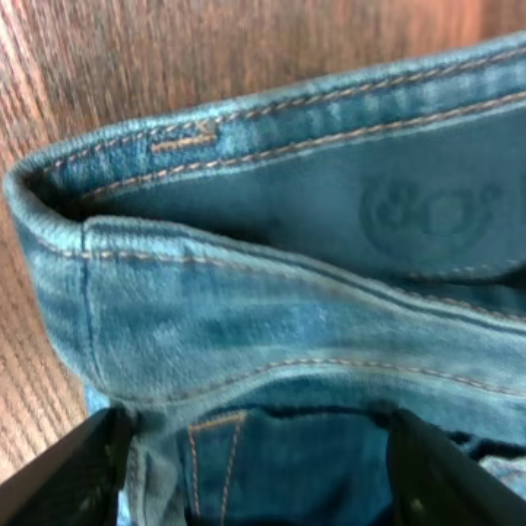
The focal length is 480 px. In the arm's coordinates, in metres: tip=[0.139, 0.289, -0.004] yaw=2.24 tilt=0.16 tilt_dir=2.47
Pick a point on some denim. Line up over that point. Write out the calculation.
Denim: at (415, 234)
Where the gripper would land: (251, 412)
Offset right in the picture ≈ 0.030 m
Offset up in the picture ≈ 0.038 m
Picture right, in the arm's axes = (cos(yaw), sin(yaw)) = (cos(2.24), sin(2.24)) = (-0.620, 0.784)
Picture up, in the arm's axes = (-sin(yaw), cos(yaw)) = (-0.784, -0.620)
Move = offset right · picture right + offset up · picture up = 0.030 · (-0.620, 0.784) + 0.038 · (-0.784, -0.620) = (-0.048, 0.000) m
New position = tip + move = (0.139, 0.289) + (-0.048, 0.000) = (0.091, 0.289) m
Distance to move = √((-0.048)² + 0.000²) = 0.048 m
Lined up before the move (within 0.02 m)? 0.048 ≥ 0.02, so no
